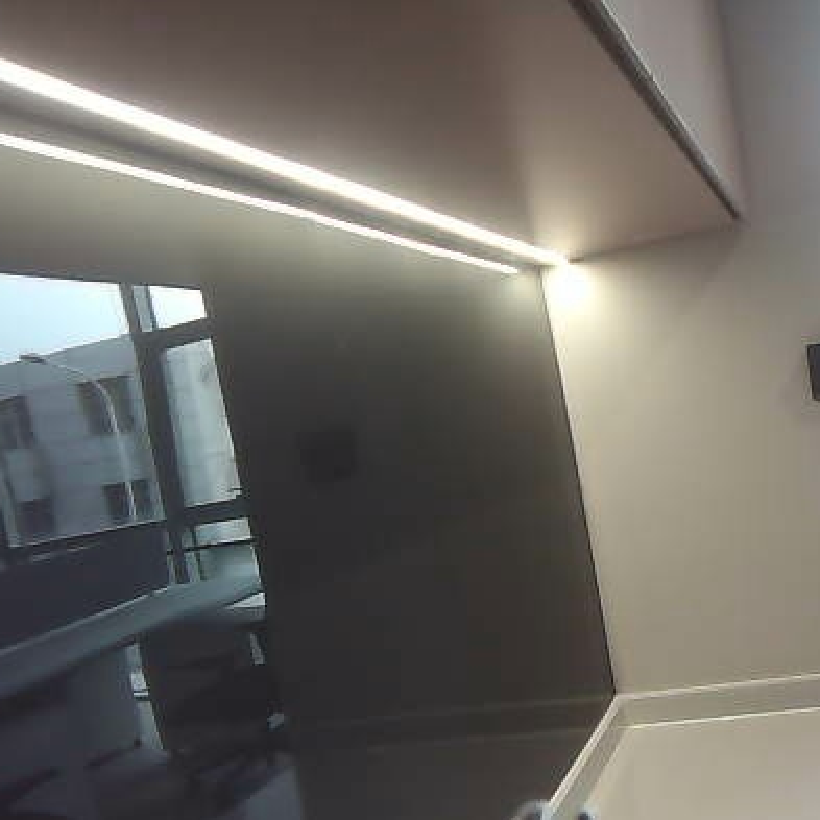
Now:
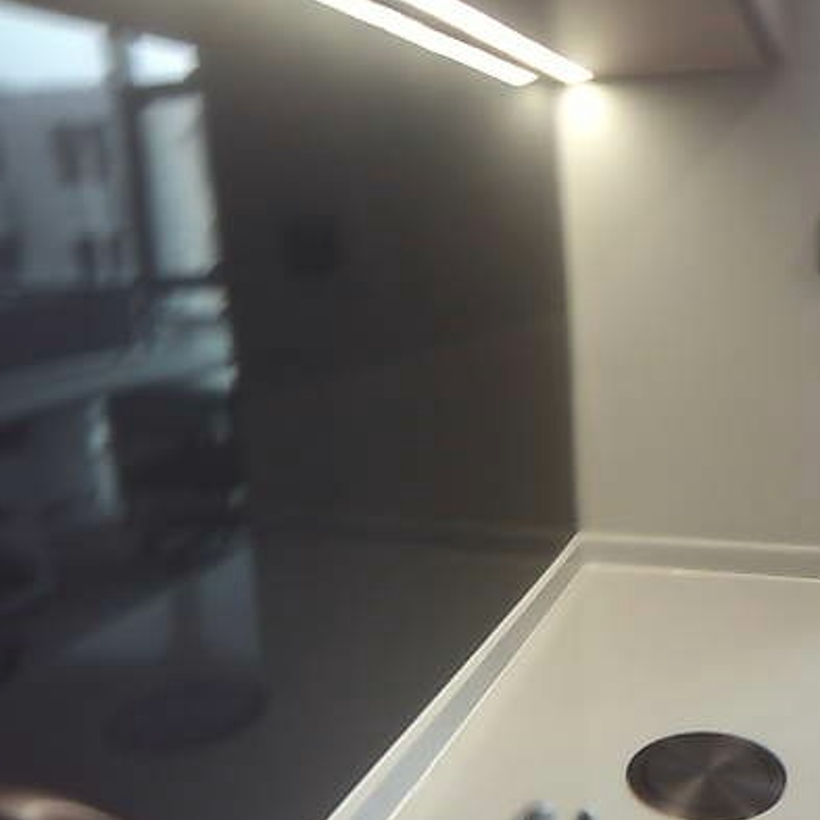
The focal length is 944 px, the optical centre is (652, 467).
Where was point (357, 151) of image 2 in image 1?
[361, 361]
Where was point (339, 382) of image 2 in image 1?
[365, 582]
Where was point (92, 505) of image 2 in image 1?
[136, 752]
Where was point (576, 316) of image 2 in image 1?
[587, 479]
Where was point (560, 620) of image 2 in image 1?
[613, 790]
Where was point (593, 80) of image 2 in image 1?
[575, 260]
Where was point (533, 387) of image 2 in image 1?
[554, 554]
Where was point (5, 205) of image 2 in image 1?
[37, 466]
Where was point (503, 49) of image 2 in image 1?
[491, 245]
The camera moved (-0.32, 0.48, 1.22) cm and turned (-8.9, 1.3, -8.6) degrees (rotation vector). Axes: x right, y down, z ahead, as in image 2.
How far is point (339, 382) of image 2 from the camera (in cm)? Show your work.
Same point in image 1: (365, 582)
Lens distortion: small
With the camera's turn undone = (365, 582) rotated by (8.9, -1.3, 8.6) degrees = (339, 390)
Parallax in y = 390 - 382 = 8 px, too small to triangulate
Estimated depth: about 85.8 cm
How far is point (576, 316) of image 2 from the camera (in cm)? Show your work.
Same point in image 1: (587, 479)
Lens distortion: small
With the camera's turn undone = (587, 479) rotated by (8.9, -1.3, 8.6) degrees = (575, 320)
Parallax in y = 320 - 316 = 4 px, too small to triangulate
Estimated depth: about 151.5 cm
